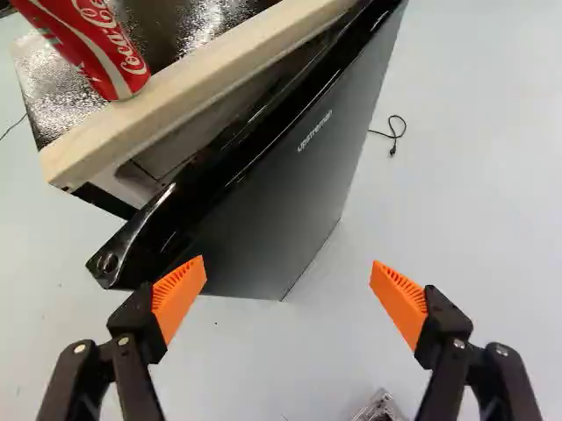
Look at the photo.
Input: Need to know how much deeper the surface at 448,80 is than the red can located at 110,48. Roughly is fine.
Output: roughly 1116 mm
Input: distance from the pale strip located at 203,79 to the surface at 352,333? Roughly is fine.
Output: roughly 902 mm
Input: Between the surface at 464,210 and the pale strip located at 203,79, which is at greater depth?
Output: the surface at 464,210
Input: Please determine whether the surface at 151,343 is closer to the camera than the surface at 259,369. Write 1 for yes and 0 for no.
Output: 1
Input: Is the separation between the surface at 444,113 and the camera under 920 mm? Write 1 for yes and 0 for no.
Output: 0
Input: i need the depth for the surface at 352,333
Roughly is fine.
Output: roughly 812 mm
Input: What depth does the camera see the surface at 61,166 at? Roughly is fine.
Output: roughly 187 mm
